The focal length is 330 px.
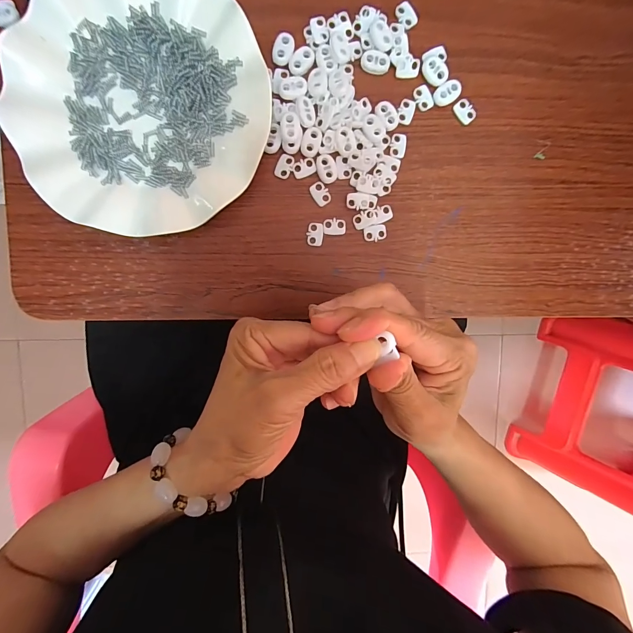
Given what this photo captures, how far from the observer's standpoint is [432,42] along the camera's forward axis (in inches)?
10.41

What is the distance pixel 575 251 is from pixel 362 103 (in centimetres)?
22.3

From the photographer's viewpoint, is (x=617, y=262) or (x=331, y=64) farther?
(x=617, y=262)

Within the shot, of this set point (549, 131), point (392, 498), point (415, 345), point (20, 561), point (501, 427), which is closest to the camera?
point (415, 345)

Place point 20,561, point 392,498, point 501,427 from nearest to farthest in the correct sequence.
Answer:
point 20,561, point 392,498, point 501,427

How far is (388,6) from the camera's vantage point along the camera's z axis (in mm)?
256

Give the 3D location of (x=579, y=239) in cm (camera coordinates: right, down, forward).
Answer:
(22.7, -6.8, 30.4)

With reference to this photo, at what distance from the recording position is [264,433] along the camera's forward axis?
160 millimetres

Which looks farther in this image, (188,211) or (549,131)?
(549,131)

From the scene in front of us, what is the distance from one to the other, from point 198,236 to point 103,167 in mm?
86

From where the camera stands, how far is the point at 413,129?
0.27 metres

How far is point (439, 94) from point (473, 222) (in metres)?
0.11

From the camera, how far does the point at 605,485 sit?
0.71m

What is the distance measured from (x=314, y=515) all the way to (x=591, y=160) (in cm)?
40.8

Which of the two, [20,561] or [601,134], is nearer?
[20,561]

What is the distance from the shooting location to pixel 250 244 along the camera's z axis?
26.6 centimetres

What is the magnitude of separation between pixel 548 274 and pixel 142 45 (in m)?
0.38

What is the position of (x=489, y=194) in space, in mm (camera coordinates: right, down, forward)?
(144, -104, 288)

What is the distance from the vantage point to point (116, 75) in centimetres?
23.2

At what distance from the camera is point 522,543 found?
11.12 inches

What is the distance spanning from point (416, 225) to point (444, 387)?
143 millimetres

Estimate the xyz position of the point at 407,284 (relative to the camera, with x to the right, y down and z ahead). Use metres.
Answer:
(0.076, -0.028, 0.287)

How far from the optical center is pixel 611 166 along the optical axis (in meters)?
0.30
